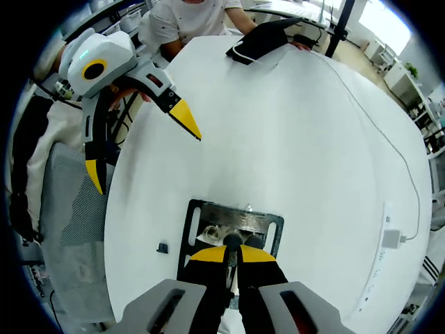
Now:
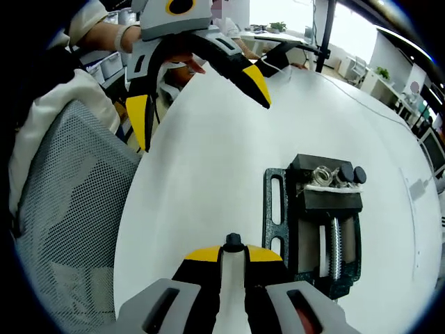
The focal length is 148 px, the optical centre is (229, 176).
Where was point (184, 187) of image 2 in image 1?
[138, 203]
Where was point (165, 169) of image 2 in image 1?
[127, 185]
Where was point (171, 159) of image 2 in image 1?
[131, 177]
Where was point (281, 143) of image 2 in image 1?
[217, 171]
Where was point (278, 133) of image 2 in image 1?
[219, 157]
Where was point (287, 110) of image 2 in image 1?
[245, 121]
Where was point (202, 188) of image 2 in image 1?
[148, 207]
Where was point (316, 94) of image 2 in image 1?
[302, 92]
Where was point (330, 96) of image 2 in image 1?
[323, 95]
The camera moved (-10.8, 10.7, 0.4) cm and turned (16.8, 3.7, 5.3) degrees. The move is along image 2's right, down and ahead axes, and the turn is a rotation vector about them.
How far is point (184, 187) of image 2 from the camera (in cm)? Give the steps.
Match in image 1: (138, 203)
Lens distortion: too large to triangulate
Estimated depth ≈ 17.7 cm
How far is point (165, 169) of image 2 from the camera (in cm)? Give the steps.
Match in image 1: (127, 185)
Lens distortion: too large to triangulate
Estimated depth ≈ 19.1 cm
